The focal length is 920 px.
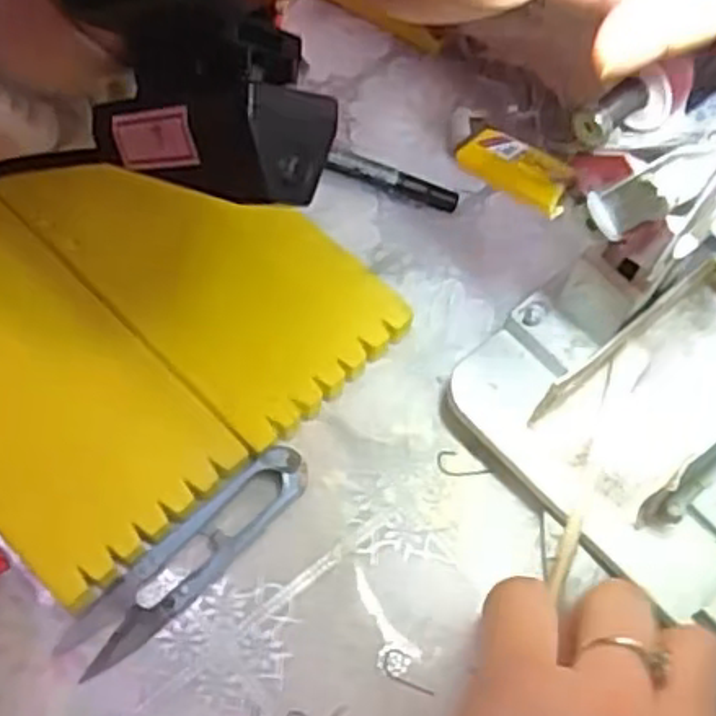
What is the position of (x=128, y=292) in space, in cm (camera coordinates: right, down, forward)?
(-8.6, -2.4, 34.9)

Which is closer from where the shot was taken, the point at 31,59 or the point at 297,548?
the point at 31,59

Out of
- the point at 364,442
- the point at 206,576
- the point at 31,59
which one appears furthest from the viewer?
the point at 364,442

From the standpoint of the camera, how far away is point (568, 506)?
12.25 inches

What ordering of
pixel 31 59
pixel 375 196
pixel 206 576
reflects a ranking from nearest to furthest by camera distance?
pixel 31 59 → pixel 206 576 → pixel 375 196

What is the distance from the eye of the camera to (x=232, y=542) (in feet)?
1.017

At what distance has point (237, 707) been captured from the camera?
0.289m

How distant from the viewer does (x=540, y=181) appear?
28.0 cm

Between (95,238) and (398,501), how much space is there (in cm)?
15.5

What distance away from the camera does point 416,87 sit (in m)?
0.425

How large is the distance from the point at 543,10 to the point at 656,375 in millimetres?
143

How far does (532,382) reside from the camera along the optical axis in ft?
1.093

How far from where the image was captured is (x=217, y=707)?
28.9 centimetres

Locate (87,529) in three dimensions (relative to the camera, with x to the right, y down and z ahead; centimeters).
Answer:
(-9.0, 5.7, 30.1)

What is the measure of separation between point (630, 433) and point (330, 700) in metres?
0.138

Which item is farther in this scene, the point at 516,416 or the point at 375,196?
the point at 375,196

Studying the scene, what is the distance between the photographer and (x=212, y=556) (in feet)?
1.010

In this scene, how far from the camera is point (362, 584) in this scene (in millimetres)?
309

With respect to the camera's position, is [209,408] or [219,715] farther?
[209,408]

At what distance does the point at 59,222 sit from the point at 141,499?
0.121 meters

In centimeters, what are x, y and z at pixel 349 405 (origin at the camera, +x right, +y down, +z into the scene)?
(-0.3, 1.8, 34.5)

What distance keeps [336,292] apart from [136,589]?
0.130 metres
